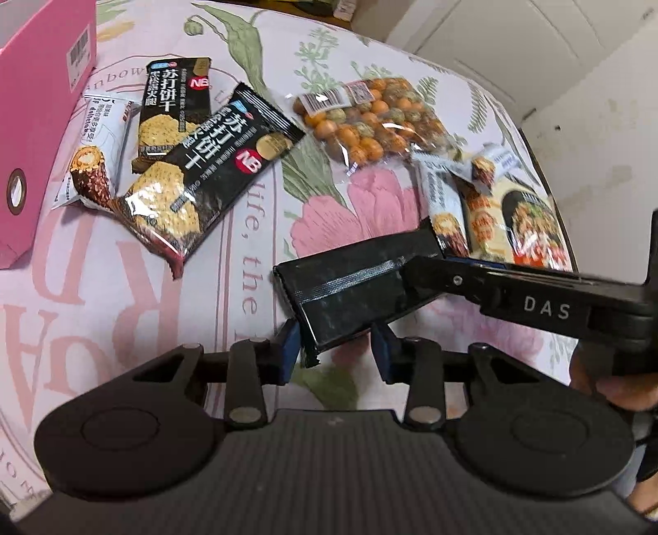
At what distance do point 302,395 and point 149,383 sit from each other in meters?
0.109

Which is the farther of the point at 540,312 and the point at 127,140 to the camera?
the point at 127,140

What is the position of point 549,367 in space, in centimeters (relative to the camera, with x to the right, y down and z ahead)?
(23.3, 12.1, 25.3)

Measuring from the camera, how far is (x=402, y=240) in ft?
0.640

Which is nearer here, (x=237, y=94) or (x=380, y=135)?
(x=237, y=94)

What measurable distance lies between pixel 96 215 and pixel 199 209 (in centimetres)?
7.2

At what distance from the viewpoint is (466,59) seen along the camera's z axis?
3.542 feet

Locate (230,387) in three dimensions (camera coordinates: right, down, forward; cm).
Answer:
(-2.7, 3.5, 7.3)

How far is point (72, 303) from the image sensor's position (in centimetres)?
12.4

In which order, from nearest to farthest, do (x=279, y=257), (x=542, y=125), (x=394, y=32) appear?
(x=279, y=257) < (x=394, y=32) < (x=542, y=125)

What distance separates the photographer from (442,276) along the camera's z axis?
153 mm

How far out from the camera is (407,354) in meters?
0.101

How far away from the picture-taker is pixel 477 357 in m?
0.083

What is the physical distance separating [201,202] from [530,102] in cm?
179.5

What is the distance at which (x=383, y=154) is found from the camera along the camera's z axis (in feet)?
0.822

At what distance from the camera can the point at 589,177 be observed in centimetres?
110.6

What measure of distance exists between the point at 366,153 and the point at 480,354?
19.2 centimetres

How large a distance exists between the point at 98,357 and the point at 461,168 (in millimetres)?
285

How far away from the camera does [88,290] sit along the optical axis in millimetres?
132

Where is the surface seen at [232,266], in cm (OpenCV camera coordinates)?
(-5.8, 0.7, 17.1)

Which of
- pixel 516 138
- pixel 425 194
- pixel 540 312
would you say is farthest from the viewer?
pixel 516 138

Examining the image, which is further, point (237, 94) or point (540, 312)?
point (237, 94)

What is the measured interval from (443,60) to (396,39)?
0.793 ft
